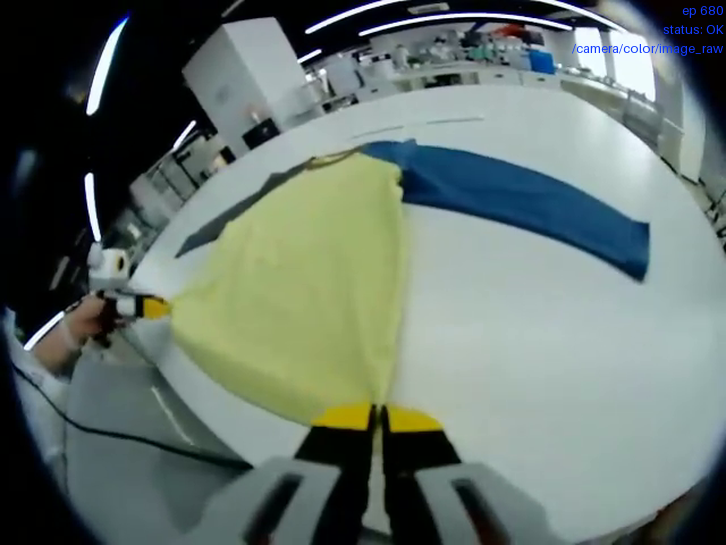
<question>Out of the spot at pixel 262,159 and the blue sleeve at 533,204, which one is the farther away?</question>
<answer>spot at pixel 262,159</answer>
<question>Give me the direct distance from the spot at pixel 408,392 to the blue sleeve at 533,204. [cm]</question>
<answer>19.8</answer>
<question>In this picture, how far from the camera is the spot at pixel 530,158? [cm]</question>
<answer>22.5</answer>
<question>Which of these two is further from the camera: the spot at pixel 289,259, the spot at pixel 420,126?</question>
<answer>spot at pixel 420,126</answer>
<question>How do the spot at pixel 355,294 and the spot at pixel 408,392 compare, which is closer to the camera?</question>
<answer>spot at pixel 408,392</answer>
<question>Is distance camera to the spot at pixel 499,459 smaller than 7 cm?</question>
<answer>No.</answer>
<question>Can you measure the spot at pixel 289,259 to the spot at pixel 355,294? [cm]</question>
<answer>9.8</answer>
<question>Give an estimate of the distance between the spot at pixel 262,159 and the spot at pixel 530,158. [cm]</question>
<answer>88.6</answer>
